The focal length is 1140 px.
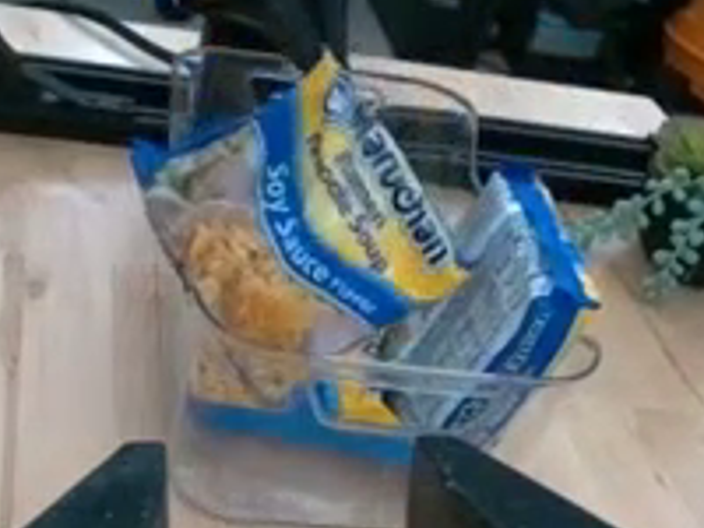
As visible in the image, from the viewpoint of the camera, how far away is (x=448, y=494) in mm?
94

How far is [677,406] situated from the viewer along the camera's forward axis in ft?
2.12

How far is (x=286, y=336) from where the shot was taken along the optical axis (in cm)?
46.8

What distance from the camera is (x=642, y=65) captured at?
127.00 inches

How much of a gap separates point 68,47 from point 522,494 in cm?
73.7

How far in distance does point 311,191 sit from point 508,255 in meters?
0.10

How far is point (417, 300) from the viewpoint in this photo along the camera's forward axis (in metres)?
0.46

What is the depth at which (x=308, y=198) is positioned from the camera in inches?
17.92

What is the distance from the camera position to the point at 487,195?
543mm

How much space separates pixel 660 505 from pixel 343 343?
0.657 feet

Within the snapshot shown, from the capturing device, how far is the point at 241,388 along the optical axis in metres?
0.49

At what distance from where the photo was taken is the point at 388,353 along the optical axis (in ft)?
1.80

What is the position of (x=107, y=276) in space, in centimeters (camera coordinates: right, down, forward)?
(-13.2, 0.7, 59.8)

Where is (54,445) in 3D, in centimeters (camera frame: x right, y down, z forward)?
(-13.2, 8.0, 49.1)

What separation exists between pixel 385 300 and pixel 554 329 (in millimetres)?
72

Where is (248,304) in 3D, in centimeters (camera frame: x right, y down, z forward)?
(-4.4, 1.7, 46.5)
